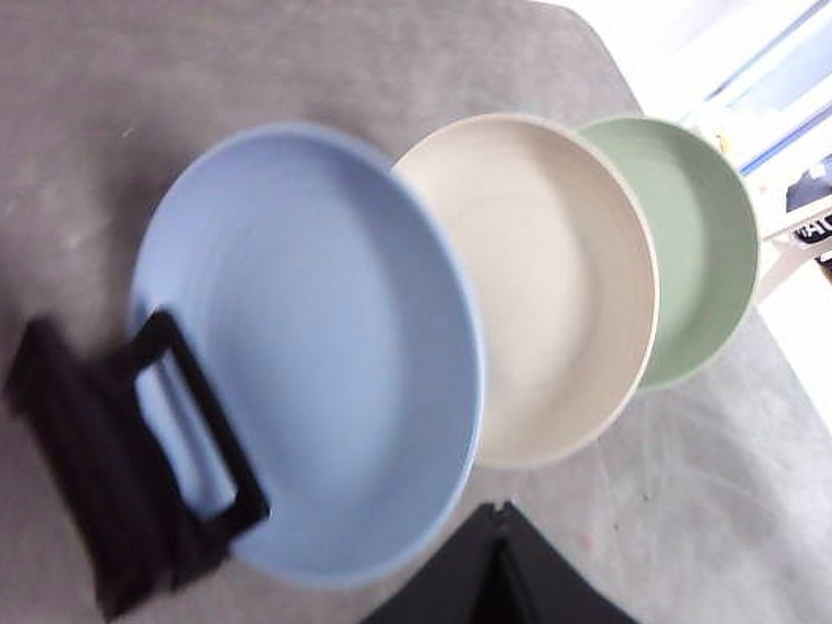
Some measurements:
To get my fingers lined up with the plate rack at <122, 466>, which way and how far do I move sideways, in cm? 17.4 cm to the left
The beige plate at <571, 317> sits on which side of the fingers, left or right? right
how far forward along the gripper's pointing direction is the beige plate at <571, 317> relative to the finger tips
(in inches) 11.7 in
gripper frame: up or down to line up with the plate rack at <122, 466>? down
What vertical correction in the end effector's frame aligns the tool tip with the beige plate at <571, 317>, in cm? 4.0 cm down
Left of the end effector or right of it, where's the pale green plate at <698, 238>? right
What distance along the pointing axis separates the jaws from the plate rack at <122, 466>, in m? 0.196 m
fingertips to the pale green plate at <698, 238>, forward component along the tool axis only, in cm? 41.4 cm
